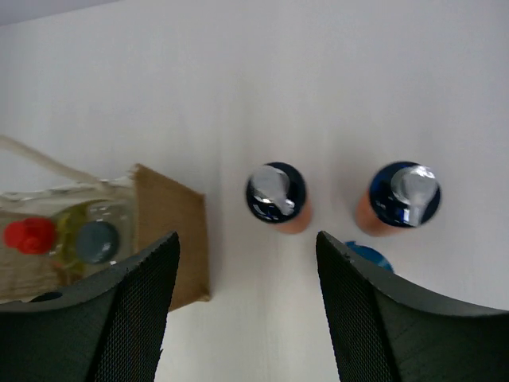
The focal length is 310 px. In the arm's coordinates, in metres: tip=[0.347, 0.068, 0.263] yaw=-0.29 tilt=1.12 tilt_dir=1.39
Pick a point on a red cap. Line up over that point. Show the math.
Red cap: pixel (33, 235)
Where the gripper would land: (292, 256)
Error right in the picture ≈ -0.183 m
Error up in the picture ≈ 0.009 m
Picture right, in the arm's axes = (cos(yaw), sin(yaw)) = (cos(-0.29), sin(-0.29)) = (0.958, -0.286)
Picture up, in the arm's axes = (-sin(yaw), cos(yaw)) = (0.286, 0.958)
Move = error right × picture right + error up × picture up = -0.183 × (0.958, -0.286) + 0.009 × (0.286, 0.958) = (-0.173, 0.061) m
New position = tip + move = (0.347, 0.068) + (-0.173, 0.061) = (0.174, 0.129) m
Length of the move = √((-0.173)² + 0.061²) = 0.183 m
Lined up to begin with (within 0.02 m)? 0.183 ≥ 0.02, so no
